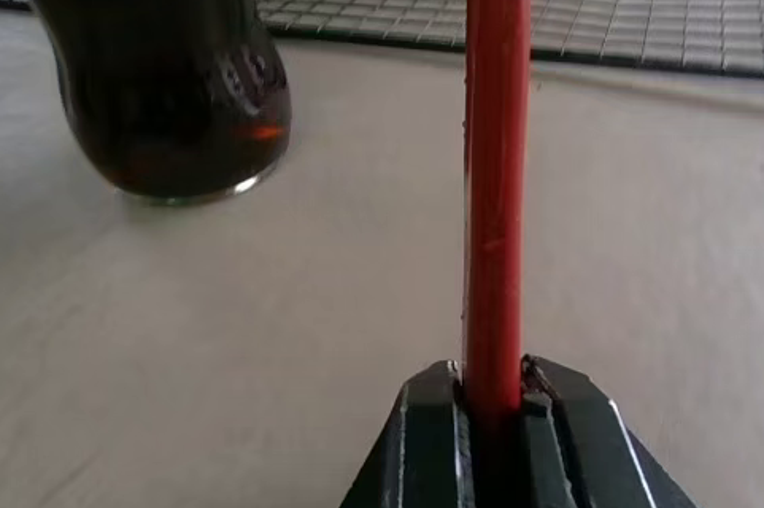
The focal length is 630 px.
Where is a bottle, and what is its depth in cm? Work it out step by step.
Location: (172, 80)
Edge pixels: (60, 83), (261, 25)
Size in pixels = √((261 − 60)² + (83 − 25)²) = 209 px
True size ≈ 5.7 cm
Depth = focal length × true size ÷ size in pixels = 630 × 5.7 ÷ 209 = 17.2 cm
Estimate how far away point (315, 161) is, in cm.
18.8
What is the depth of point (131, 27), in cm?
15.1
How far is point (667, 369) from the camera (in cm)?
12.5
